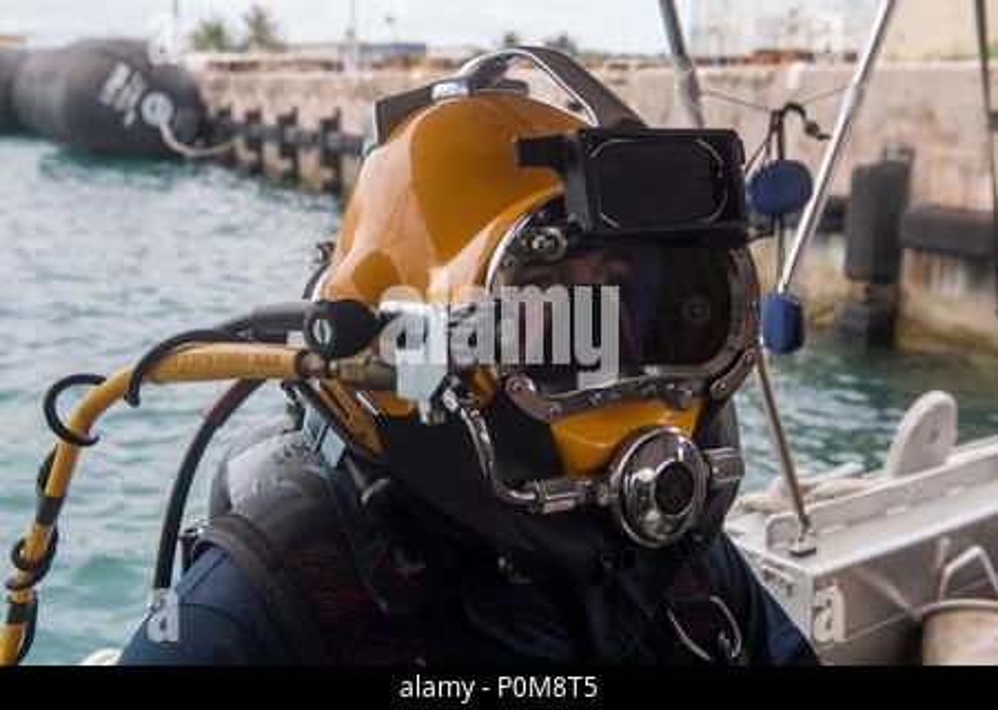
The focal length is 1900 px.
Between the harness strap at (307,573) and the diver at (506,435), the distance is 0.20 m.
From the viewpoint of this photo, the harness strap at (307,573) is 1.56 m away.
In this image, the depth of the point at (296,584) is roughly 1.55 m.
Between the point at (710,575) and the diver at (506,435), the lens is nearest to the diver at (506,435).
